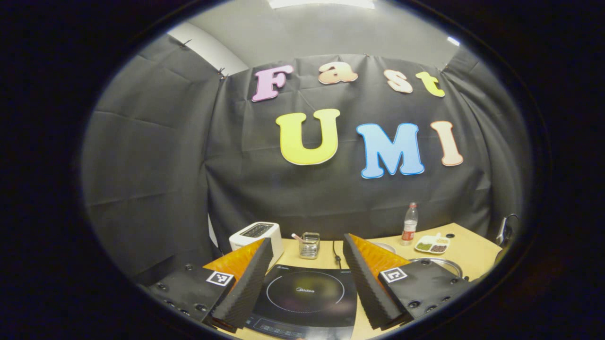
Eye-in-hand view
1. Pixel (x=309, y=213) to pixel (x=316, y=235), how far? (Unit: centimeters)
15.5 centimeters
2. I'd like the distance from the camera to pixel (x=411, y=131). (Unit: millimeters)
672 millimeters
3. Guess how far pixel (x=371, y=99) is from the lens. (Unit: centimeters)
73.5 centimeters
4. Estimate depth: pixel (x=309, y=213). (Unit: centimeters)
77.0 centimeters
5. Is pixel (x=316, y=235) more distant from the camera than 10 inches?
yes
